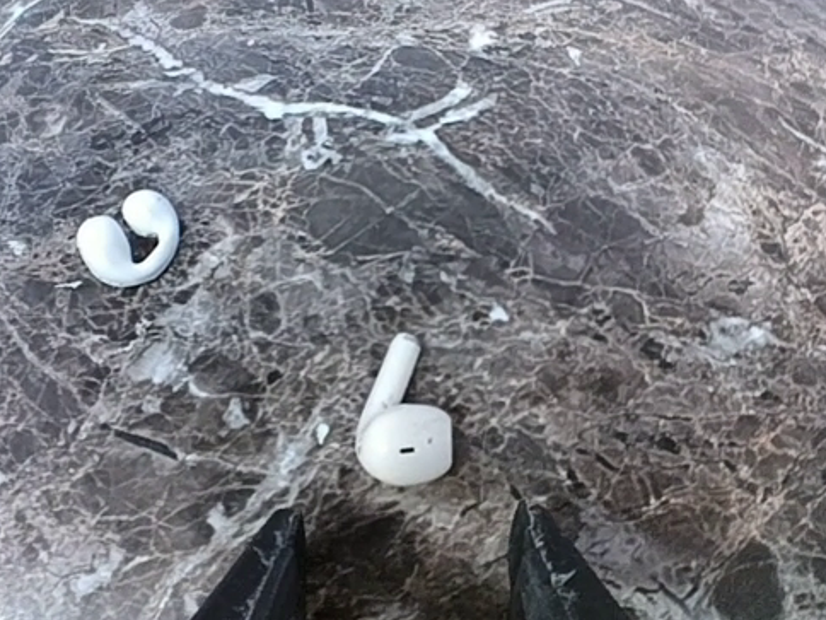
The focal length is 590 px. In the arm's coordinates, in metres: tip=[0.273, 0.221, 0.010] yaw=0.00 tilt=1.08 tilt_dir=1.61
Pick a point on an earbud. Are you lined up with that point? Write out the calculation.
Earbud: at (405, 441)
Going straight down, the gripper lands at: (409, 540)
Offset right in the picture ≈ 0.000 m
Offset up in the picture ≈ 0.016 m
Picture right, in the arm's axes = (cos(yaw), sin(yaw)) = (cos(0.00), sin(0.00)) = (1.000, 0.000)
Picture up, in the arm's axes = (-sin(yaw), cos(yaw)) = (0.000, 1.000)
Move = offset right × picture right + offset up × picture up = 0.000 × (1.000, 0.000) + 0.016 × (0.000, 1.000) = (0.000, 0.016) m
Goal = tip + move = (0.273, 0.221) + (0.000, 0.016) = (0.273, 0.237) m
Distance to move = √(0.000² + 0.016²) = 0.016 m
Lined up (within 0.02 m)? 0.016 < 0.02, so yes
